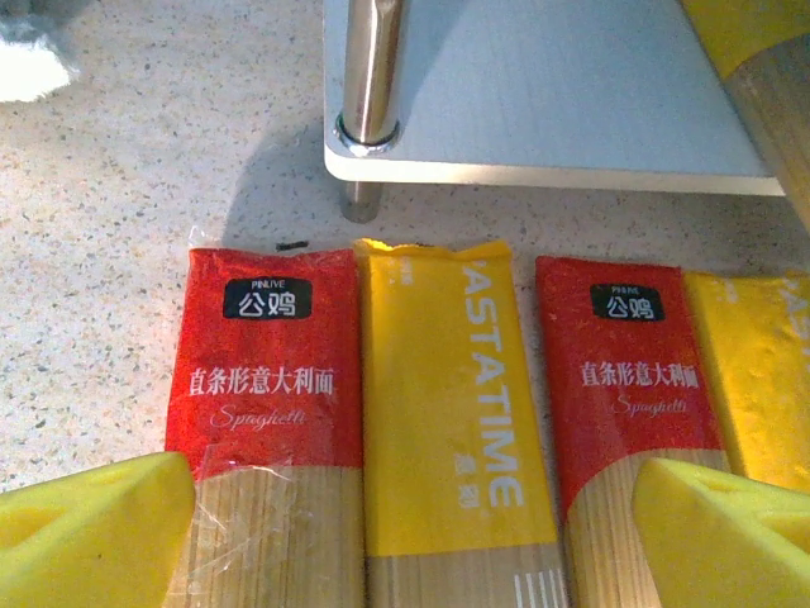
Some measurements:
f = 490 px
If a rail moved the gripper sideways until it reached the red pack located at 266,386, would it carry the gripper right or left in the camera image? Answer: left
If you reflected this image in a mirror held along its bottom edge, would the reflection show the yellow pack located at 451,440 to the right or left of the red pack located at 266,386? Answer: right
